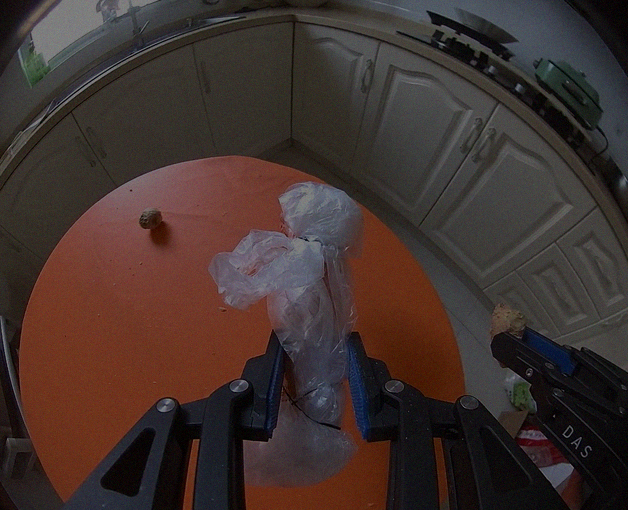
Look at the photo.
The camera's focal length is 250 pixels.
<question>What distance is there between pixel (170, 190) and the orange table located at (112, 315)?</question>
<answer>0.164 metres</answer>
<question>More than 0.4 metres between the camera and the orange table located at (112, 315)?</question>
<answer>No</answer>
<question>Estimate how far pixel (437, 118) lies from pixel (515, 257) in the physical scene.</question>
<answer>0.555 metres</answer>
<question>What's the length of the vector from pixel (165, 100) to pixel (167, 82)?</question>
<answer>0.069 metres</answer>
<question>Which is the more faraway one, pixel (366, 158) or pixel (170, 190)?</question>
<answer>Pixel (366, 158)</answer>
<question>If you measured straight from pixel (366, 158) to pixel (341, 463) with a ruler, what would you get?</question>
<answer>1.061 metres</answer>
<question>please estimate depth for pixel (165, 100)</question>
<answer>0.620 metres</answer>
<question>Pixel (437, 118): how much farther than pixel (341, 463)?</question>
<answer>0.554 metres</answer>
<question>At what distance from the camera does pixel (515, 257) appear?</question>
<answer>0.693 metres</answer>
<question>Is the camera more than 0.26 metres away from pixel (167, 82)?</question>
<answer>Yes</answer>
